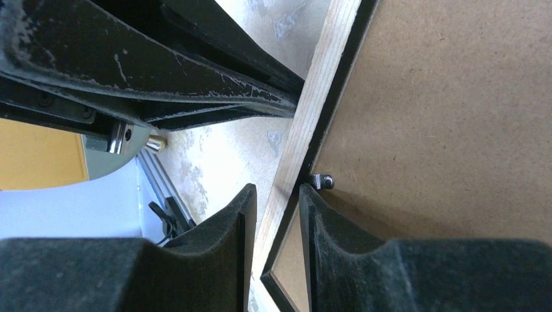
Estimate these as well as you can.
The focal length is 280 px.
Can you tell me whether the spot at 66,79 or the spot at 220,75 is closer to the camera?
=> The closer one is the spot at 66,79.
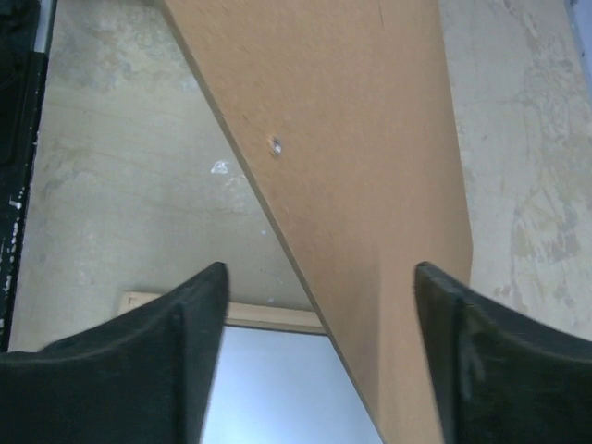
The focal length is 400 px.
Can you tell me whether the spot at 218,324 or the spot at 564,170 is closer to the camera?
=> The closer one is the spot at 218,324.
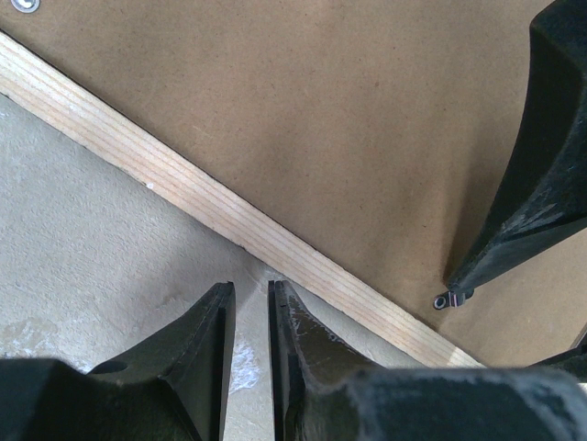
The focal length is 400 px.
Can you tell me whether the spot at 408,291 or the spot at 86,313 is closer to the camera?
=> The closer one is the spot at 86,313.
